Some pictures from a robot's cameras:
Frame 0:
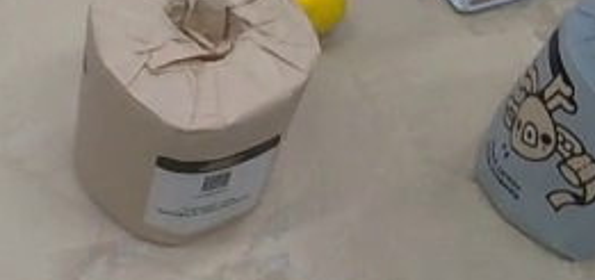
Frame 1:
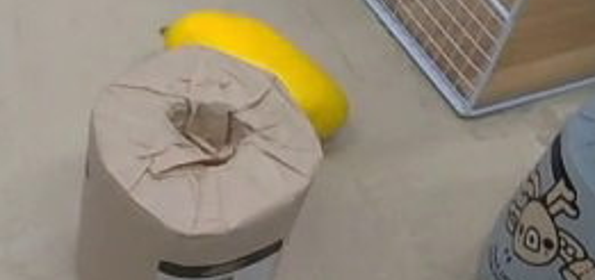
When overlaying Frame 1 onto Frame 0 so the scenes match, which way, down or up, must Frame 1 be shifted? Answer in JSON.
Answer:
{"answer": "up"}
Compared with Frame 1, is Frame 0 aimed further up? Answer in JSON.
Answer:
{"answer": "no"}
